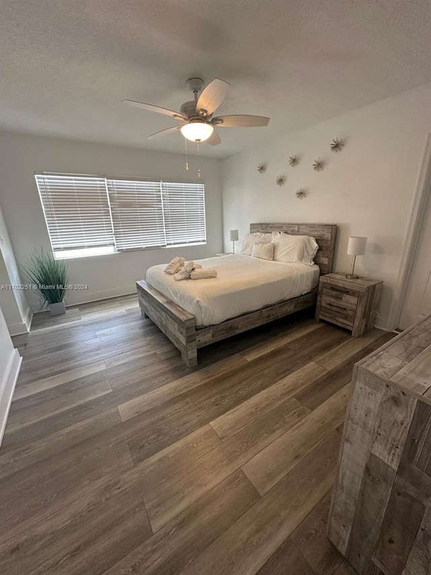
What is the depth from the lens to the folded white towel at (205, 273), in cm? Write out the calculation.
Edges: (190, 274), (217, 273)
Actual size across the view ≈ 31.7 cm
Apparent size = √((217 - 190)² + (274 - 273)²) = 27 px
Focal length ≈ 230 px
Distance from the camera = focal length × actual size / apparent size = 230 × 31.7 / 27 = 270.0 cm
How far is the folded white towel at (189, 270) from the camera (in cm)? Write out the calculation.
Edges: (175, 280), (197, 263)
Actual size across the view ≈ 32.5 cm
Apparent size = √((197 - 175)² + (280 - 263)²) = 28 px
Distance from the camera = focal length × actual size / apparent size = 230 × 32.5 / 28 = 267.0 cm
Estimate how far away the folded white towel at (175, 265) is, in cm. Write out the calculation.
Edges: (183, 257), (167, 274)
Actual size across the view ≈ 29.4 cm
Apparent size = √((183 - 167)² + (274 - 257)²) = 23 px
Distance from the camera = focal length × actual size / apparent size = 230 × 29.4 / 23 = 294.0 cm
